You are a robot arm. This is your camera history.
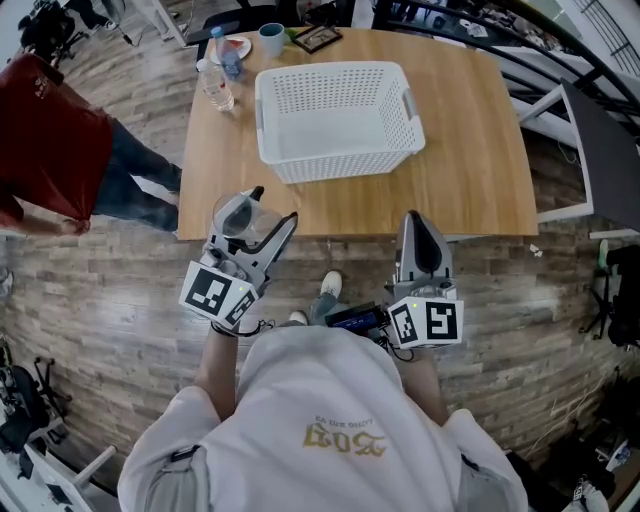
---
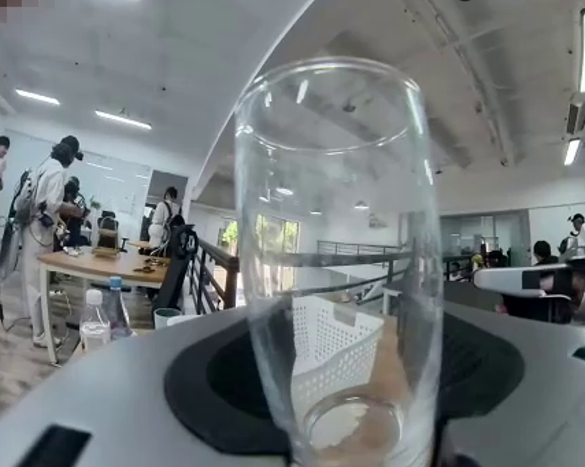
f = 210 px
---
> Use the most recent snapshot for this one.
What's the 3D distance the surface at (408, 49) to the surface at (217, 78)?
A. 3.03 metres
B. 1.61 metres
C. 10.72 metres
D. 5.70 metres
A
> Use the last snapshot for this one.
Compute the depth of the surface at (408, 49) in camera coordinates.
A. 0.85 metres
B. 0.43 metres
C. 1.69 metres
C
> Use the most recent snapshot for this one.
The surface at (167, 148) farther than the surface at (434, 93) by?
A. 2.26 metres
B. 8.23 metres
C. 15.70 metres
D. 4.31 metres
A
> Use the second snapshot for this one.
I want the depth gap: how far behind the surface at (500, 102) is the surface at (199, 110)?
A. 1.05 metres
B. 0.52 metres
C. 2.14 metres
C
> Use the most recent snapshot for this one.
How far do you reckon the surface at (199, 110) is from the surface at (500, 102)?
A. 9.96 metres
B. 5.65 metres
B
